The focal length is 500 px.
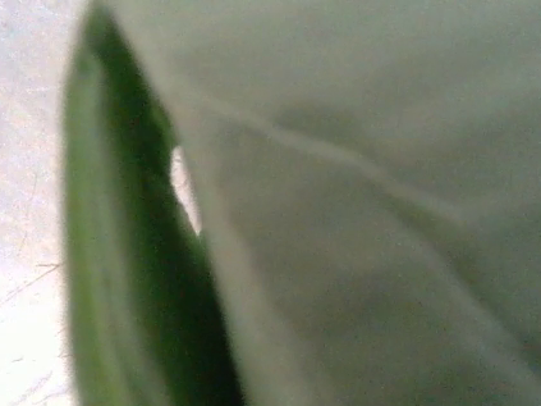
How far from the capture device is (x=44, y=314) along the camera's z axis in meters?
0.19

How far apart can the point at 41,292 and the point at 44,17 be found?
98 millimetres

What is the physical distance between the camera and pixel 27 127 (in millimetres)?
170

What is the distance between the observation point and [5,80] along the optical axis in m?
0.16

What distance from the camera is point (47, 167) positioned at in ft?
0.58

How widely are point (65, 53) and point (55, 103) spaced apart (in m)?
0.02

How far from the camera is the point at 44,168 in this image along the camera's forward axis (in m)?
0.18

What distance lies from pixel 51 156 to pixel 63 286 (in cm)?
5.1

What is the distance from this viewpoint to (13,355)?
0.613ft

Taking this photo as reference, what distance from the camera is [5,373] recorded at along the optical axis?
187mm

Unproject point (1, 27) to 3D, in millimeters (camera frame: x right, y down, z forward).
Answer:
(-84, -55, 159)

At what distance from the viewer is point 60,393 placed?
203mm

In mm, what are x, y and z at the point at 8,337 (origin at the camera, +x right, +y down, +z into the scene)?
(-99, 50, 184)

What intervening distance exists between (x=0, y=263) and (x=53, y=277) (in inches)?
0.77

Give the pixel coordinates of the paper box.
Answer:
(439, 179)
